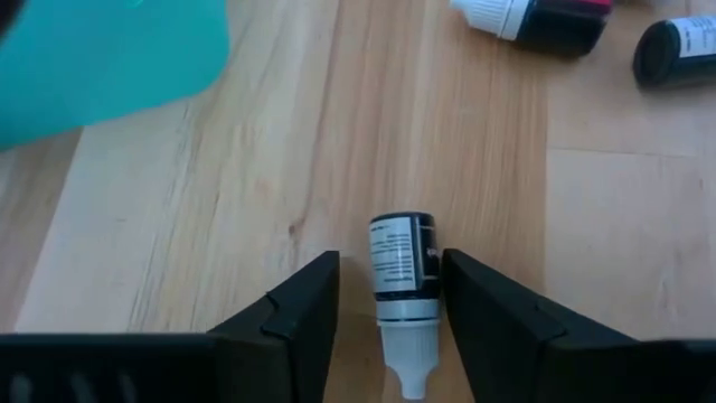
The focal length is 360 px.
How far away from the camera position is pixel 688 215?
0.348 feet

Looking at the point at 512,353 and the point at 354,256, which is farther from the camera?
the point at 354,256

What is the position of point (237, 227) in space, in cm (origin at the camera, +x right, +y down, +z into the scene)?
(-4.2, 0.8, 12.5)

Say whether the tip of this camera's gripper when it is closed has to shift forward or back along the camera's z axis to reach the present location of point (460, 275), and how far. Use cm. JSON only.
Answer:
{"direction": "back", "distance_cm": 2.0}

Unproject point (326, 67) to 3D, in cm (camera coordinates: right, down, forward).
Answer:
(-1.3, -5.2, 13.6)

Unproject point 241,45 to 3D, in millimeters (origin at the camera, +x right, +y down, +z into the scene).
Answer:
(-48, -64, 144)

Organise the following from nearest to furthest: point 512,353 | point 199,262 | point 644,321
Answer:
point 512,353, point 644,321, point 199,262

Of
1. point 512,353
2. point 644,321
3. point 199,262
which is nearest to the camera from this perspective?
point 512,353

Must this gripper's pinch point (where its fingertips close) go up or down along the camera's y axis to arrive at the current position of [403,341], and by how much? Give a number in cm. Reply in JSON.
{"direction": "down", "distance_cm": 1.7}

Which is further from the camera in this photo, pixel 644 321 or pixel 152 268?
pixel 152 268

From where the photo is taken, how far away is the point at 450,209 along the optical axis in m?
0.116

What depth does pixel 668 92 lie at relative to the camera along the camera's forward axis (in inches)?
4.56

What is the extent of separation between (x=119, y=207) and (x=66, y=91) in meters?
0.042

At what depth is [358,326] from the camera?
11.1cm

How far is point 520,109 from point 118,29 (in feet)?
0.411

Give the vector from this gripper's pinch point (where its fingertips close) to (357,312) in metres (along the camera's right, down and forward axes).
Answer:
(-0.011, 0.014, 0.003)

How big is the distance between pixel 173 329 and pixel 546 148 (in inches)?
5.34

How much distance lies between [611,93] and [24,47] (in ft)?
0.579

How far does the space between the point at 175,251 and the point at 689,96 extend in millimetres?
178

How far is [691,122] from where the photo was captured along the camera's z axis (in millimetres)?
113

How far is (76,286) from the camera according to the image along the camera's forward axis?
12.8 cm

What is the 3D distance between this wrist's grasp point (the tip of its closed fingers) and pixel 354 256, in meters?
0.014

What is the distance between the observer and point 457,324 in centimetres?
9.4

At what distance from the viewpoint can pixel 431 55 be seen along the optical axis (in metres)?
0.131

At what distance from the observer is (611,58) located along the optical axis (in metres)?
0.121

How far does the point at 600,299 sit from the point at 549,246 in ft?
0.064
